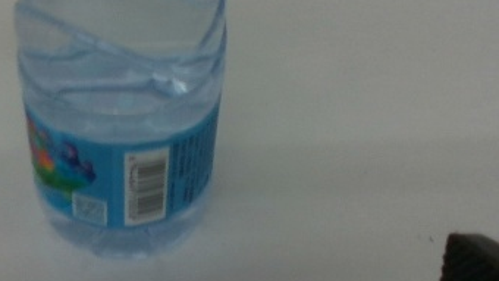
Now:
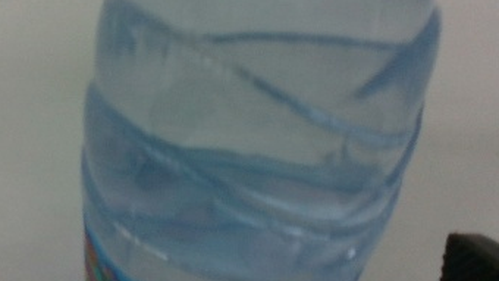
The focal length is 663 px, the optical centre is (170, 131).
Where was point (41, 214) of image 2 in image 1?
out of view
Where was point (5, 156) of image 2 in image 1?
out of view
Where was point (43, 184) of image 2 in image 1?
out of view
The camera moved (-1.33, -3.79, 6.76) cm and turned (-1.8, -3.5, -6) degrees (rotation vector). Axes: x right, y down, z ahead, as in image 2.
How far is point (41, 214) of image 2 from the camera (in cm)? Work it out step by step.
Match in image 1: out of view, so can't triangulate
Depth by eye ≈ 22.6 cm
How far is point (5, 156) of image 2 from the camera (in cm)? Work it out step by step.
Match in image 1: out of view, so can't triangulate
Depth by eye ≈ 24.2 cm
